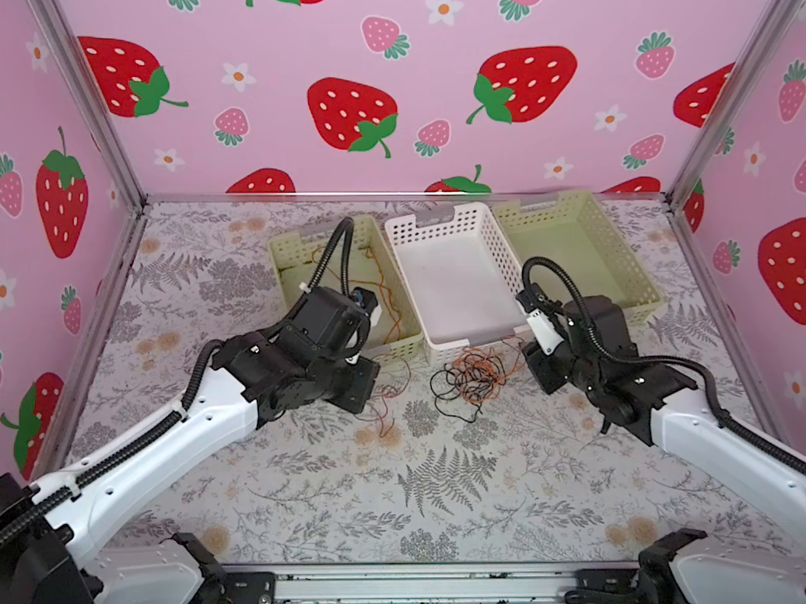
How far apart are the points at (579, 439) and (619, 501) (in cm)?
10.0
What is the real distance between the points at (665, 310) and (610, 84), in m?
0.44
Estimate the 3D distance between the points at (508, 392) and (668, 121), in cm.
63.6
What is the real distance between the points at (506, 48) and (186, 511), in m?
0.92
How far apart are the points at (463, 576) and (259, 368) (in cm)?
47.4
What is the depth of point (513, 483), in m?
0.86
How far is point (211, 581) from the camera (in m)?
0.65
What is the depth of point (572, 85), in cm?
106.7
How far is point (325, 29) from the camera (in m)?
0.98
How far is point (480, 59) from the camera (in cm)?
102.8
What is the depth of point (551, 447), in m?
0.89
